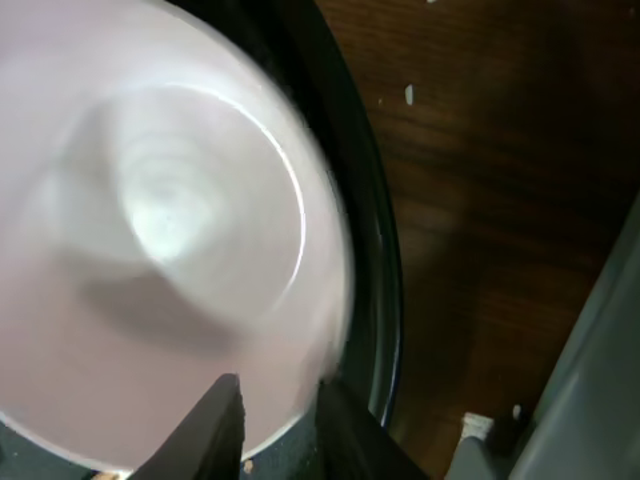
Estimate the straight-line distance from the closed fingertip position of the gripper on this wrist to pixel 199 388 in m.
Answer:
0.053

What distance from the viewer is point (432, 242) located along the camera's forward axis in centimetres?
14.6

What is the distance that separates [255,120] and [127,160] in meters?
0.044

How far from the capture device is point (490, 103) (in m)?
0.132

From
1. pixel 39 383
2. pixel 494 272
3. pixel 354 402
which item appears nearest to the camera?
pixel 354 402

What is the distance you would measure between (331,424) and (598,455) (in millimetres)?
72

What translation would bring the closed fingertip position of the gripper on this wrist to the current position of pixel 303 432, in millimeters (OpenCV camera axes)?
(3, 41, 75)

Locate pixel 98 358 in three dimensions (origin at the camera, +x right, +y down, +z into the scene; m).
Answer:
(-0.073, 0.039, 0.135)

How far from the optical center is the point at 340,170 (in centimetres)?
13.5

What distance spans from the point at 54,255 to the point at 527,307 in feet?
0.523

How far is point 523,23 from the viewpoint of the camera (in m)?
0.125

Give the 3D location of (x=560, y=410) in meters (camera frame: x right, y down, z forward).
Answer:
(0.065, 0.046, 0.123)

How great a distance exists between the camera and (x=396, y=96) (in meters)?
0.132

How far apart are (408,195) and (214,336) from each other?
8.1cm

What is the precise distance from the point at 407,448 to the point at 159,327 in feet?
0.350

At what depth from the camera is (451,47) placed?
0.418 feet

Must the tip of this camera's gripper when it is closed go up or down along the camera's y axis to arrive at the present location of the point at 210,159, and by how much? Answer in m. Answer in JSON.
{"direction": "up", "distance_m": 0.060}

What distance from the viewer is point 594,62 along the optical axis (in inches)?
5.01

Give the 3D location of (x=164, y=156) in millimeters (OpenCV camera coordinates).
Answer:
(-50, -27, 134)

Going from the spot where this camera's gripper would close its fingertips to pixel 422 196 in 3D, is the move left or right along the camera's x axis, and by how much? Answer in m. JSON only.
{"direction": "right", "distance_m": 0.041}

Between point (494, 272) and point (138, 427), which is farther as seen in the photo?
point (494, 272)

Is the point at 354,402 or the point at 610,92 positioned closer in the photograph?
the point at 354,402

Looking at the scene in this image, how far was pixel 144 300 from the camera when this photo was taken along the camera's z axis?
0.147 m

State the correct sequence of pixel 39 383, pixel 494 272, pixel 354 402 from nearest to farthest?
1. pixel 354 402
2. pixel 39 383
3. pixel 494 272

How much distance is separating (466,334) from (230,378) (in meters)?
0.097

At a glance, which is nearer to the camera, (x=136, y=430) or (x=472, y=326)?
(x=136, y=430)

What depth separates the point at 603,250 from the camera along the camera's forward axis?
0.144 meters
